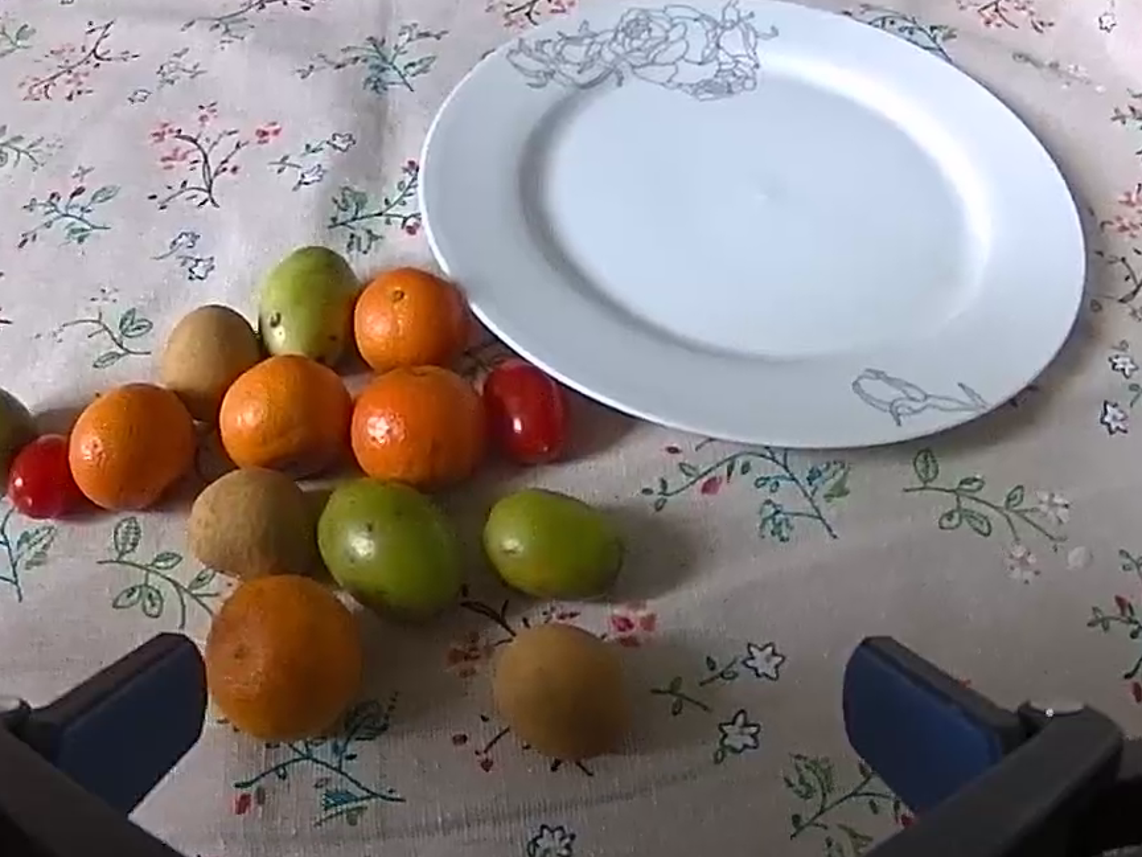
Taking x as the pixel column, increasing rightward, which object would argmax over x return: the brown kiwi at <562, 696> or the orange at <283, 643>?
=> the brown kiwi
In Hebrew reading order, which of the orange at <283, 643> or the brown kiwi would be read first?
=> the brown kiwi
